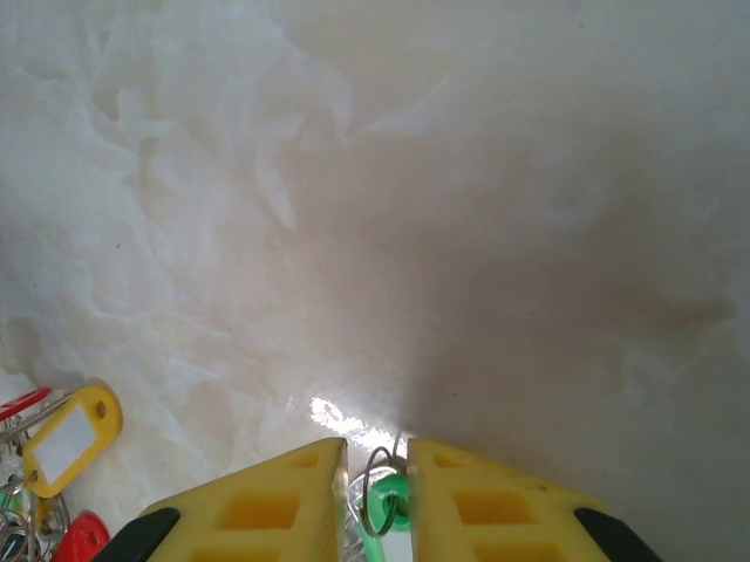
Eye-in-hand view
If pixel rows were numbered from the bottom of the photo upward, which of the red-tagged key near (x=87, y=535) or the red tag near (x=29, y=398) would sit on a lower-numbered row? The red-tagged key
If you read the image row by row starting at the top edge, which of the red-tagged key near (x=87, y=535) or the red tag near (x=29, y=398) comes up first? The red tag
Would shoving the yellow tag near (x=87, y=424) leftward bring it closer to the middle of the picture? No
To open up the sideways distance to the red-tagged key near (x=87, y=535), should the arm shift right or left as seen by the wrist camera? Right
